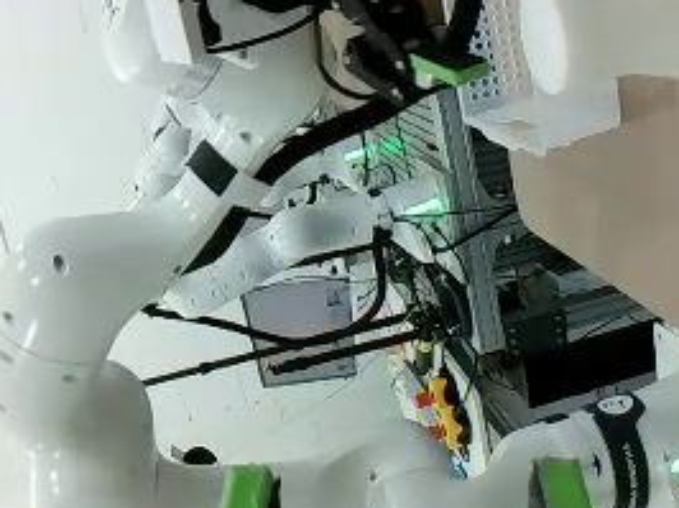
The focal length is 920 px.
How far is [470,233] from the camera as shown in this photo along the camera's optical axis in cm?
192.0

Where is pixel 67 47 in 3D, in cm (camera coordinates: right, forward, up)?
(-121.9, 394.9, 92.5)

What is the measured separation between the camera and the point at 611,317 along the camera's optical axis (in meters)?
2.204

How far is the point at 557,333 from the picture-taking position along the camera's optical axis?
210.0 cm

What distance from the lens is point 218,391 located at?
339.4 cm

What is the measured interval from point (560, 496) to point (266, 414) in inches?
131.33

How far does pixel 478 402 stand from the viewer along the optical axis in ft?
6.717

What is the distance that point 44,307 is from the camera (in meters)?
0.598

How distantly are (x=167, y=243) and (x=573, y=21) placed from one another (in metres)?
0.343

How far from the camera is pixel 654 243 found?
705mm

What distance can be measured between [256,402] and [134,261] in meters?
2.824

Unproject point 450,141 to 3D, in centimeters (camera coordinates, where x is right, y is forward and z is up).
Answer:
(23.1, 191.2, 23.5)

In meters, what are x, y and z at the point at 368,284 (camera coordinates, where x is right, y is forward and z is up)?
(0.085, 2.664, -0.088)

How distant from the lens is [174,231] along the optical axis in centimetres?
64.8

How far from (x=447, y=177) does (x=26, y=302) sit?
1.412 metres

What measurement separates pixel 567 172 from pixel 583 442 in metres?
0.266

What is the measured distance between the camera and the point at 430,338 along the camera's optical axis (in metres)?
2.278
